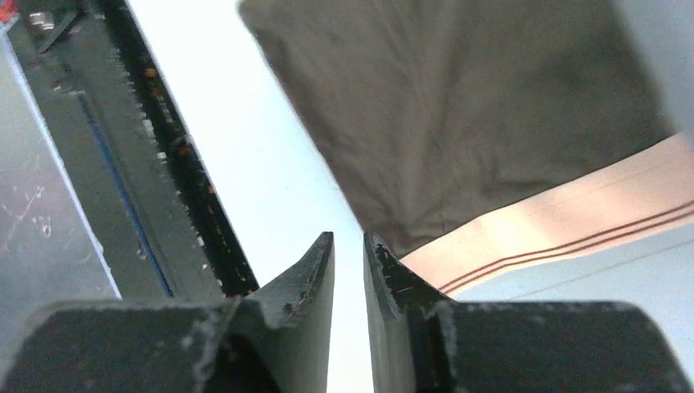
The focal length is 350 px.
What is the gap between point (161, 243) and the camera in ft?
0.98

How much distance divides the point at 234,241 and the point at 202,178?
0.06 m

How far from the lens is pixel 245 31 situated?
0.781 feet

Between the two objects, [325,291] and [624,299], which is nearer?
[325,291]

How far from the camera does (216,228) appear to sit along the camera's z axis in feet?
0.93

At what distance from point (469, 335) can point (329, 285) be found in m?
0.07

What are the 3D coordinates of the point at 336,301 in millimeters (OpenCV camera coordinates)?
(-9, 73, 247)

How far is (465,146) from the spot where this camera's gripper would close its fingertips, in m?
0.09

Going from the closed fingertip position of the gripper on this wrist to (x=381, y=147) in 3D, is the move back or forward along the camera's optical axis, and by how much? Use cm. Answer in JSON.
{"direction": "forward", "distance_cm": 6.5}

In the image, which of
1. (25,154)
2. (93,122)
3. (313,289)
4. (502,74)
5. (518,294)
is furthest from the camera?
(25,154)

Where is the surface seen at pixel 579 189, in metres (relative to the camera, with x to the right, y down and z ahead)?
(0.112, -0.004, 0.170)

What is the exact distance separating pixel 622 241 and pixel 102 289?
1.358ft

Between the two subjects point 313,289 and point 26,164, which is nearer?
point 313,289

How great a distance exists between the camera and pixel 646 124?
15.8 centimetres

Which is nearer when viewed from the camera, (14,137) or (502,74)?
(502,74)

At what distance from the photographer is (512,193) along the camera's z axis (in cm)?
18.1

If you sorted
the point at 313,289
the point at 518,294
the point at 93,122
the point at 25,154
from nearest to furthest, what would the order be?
1. the point at 313,289
2. the point at 518,294
3. the point at 93,122
4. the point at 25,154

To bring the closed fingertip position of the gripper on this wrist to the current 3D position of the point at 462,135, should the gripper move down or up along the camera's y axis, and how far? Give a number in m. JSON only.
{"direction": "up", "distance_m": 0.051}

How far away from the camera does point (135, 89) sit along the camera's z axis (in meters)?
0.28

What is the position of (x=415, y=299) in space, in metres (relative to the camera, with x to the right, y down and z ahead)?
(0.015, 0.023, 0.078)

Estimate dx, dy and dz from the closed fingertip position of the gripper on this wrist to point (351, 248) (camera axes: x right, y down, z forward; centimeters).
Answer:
(0.2, 1.6, 8.6)

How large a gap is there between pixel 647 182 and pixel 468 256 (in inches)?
3.56

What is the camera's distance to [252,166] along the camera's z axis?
254mm

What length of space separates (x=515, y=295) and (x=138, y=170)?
30.0 centimetres

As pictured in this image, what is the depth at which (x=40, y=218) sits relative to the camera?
14.00 inches

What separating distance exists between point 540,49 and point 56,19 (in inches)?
14.67

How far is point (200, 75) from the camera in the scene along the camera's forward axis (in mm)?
258
